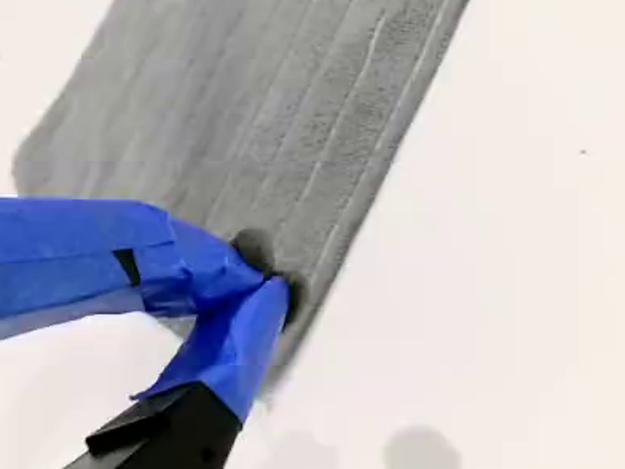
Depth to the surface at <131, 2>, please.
Depth: 393 millimeters.

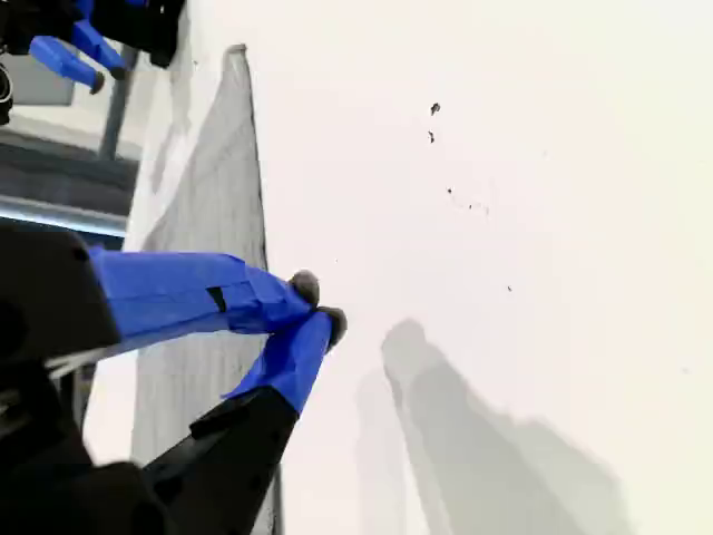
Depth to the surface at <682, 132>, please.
Depth: 92 millimeters.

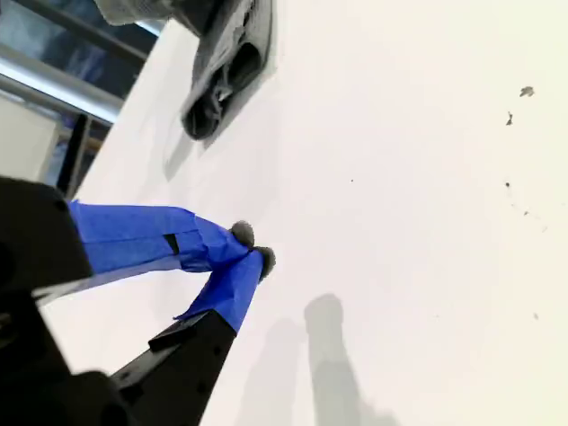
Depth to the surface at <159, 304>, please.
Depth: 268 millimeters.

